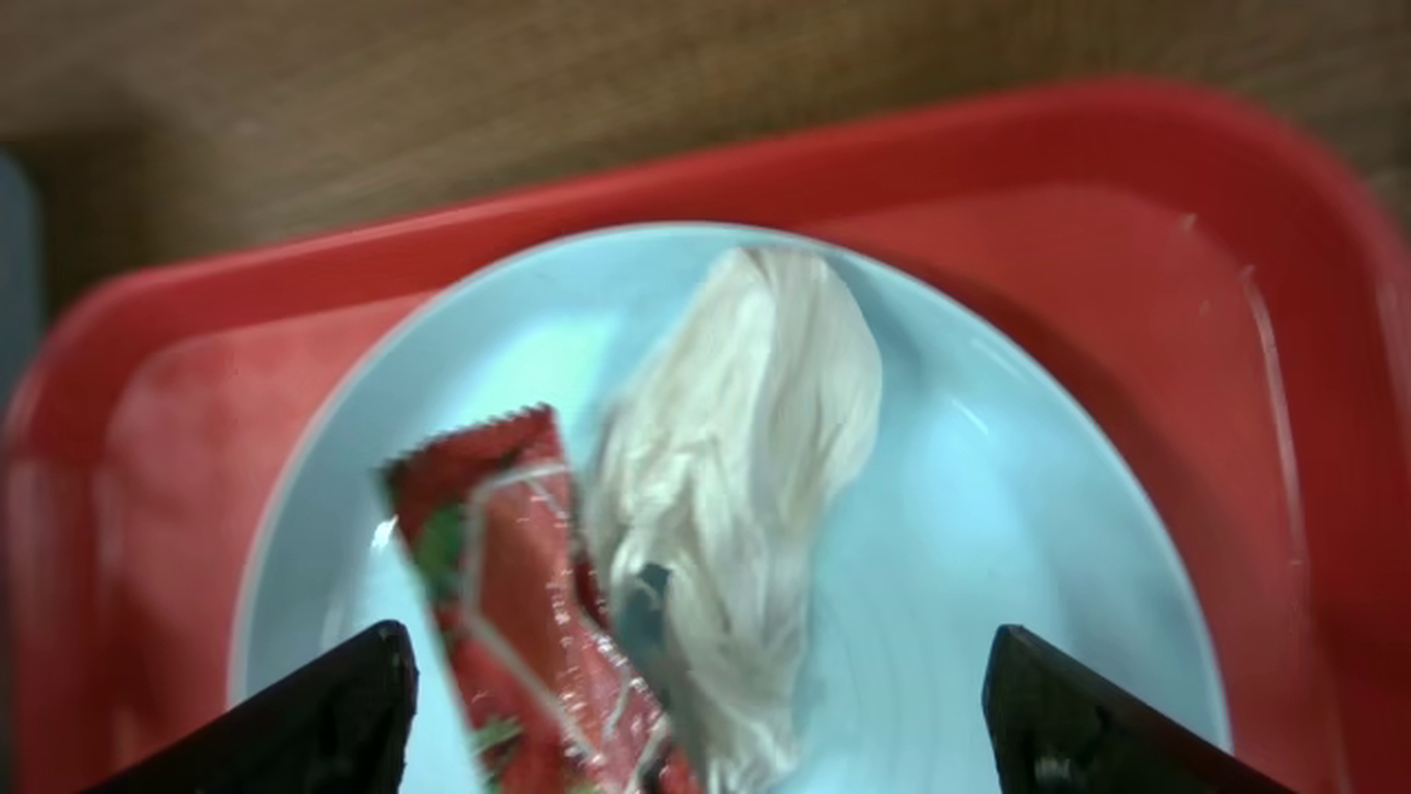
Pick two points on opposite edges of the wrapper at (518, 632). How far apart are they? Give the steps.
True size ~ 2.8 cm
Opposite edges: (448, 659), (598, 603)
Size in the image = sqrt((598 - 448)**2 + (659 - 603)**2) = 160 px
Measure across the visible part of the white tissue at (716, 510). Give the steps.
True size ~ 8.5 cm
Opposite edges: (667, 709), (783, 247)
Size in the image = sqrt((783 - 667)**2 + (709 - 247)**2) = 476 px
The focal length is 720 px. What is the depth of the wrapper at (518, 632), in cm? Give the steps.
Depth = focal length * true size / size in the image = 720 * 2.8 / 160 = 12.6 cm
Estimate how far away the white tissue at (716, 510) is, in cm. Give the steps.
Depth = focal length * true size / size in the image = 720 * 8.5 / 476 = 12.9 cm
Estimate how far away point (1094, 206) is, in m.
0.138
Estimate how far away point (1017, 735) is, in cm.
8.5
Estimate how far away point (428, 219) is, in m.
0.157
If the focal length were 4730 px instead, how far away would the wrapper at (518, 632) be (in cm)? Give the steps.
Depth = focal length * true size / size in the image = 4730 * 2.8 / 160 = 82.8 cm
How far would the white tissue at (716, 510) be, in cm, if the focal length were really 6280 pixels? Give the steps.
Depth = focal length * true size / size in the image = 6280 * 8.5 / 476 = 112.1 cm
